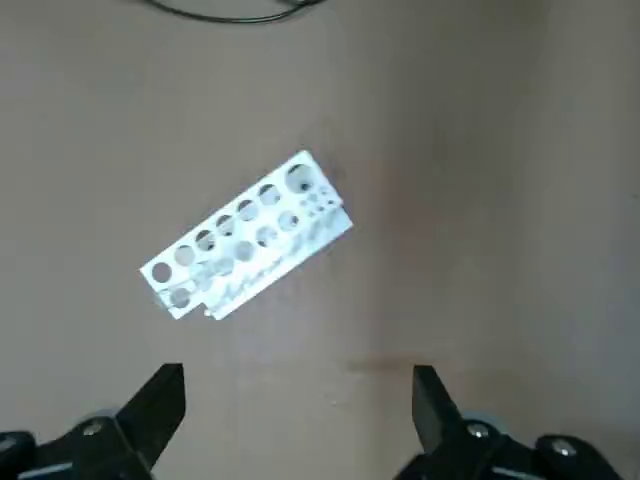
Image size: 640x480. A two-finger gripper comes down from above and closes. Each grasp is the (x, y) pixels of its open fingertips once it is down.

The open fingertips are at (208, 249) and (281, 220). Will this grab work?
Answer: No

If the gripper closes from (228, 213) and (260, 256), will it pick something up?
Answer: No

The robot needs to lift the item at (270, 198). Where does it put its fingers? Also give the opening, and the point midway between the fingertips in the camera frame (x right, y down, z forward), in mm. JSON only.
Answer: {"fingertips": [[221, 202], [267, 267]], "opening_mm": 90, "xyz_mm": [-88, -12, 441]}

